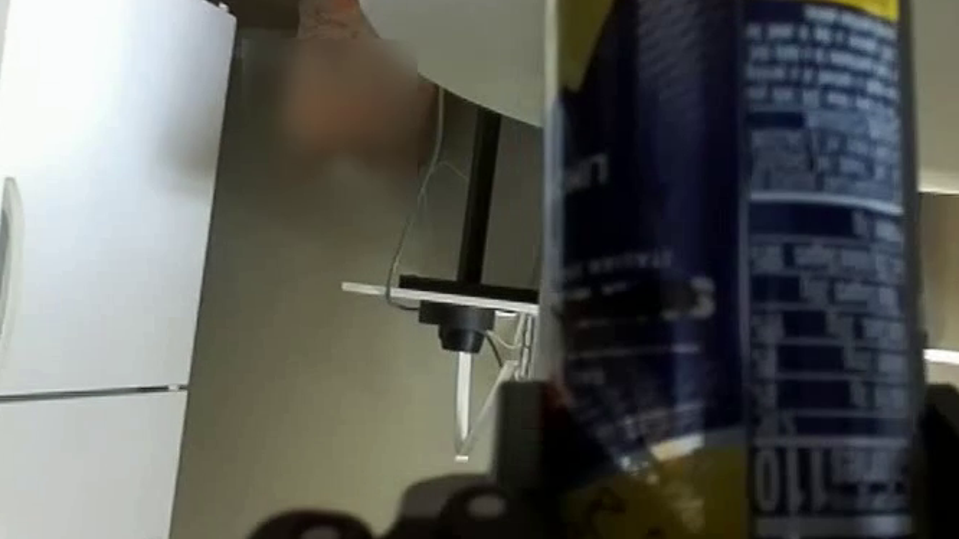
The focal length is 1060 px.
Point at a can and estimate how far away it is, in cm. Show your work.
Position in the image: (729, 287)
Edge pixels: (547, 251), (915, 235)
Size in the image = √((915 - 547)² + (251 - 235)²) = 368 px
Real size ≈ 5.1 cm
Depth = focal length × real size / size in the image = 1060 × 5.1 / 368 = 14.7 cm
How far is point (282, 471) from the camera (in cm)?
280.7
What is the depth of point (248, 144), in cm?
280.3
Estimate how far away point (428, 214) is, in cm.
267.2
